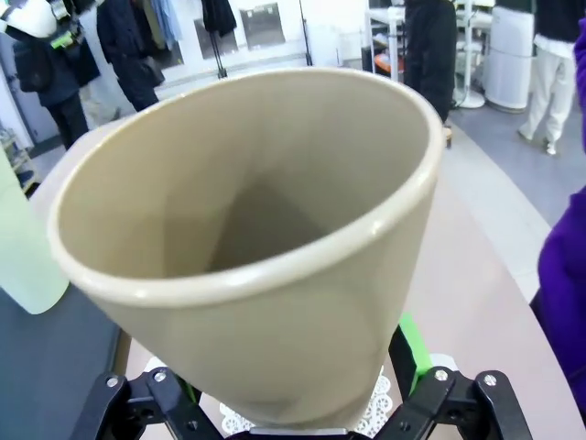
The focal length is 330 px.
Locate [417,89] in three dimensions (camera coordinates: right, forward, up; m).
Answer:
(0.718, 1.784, 0.834)

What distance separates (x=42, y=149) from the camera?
346.4 cm

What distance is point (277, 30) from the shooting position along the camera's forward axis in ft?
10.453

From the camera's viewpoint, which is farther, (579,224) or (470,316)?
(579,224)

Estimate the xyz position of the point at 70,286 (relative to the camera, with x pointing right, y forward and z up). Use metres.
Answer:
(-0.214, 0.259, -0.055)

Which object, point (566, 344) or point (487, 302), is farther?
point (566, 344)

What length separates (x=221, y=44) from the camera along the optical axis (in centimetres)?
321.2

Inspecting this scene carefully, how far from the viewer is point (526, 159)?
5.559 feet

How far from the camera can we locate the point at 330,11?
306.9cm

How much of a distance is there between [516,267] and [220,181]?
1.419 m

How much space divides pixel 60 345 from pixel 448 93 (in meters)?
2.037

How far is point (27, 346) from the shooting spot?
210 mm

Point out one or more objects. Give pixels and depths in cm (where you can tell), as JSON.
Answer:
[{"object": "coaster", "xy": [381, 413], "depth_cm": 15.6}, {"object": "cup", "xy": [256, 238]}]

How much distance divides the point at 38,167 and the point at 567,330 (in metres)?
4.340

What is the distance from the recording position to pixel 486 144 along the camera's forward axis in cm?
185.9

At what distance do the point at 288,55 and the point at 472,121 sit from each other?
2.222m

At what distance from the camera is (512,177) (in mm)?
1584

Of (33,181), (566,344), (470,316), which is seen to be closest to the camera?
(470,316)
